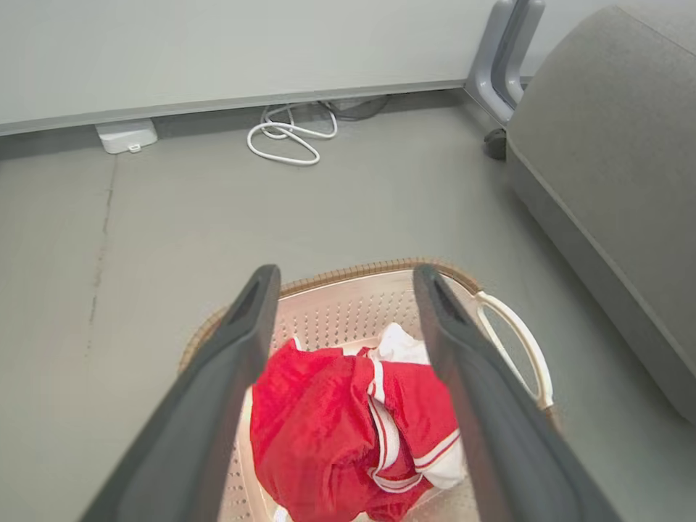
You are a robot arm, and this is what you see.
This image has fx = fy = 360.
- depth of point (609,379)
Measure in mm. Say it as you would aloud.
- four hundred seventy-four millimetres
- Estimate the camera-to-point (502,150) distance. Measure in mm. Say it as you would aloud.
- seven hundred eight millimetres
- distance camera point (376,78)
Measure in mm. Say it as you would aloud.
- six hundred eighty-seven millimetres
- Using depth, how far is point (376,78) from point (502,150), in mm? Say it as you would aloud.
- two hundred ninety-four millimetres
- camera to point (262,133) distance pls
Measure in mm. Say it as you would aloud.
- seven hundred four millimetres
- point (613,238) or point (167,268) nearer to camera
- point (613,238)
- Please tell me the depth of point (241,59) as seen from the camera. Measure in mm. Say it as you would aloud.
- five hundred eighty-two millimetres
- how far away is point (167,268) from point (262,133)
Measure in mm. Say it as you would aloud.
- three hundred thirty-seven millimetres
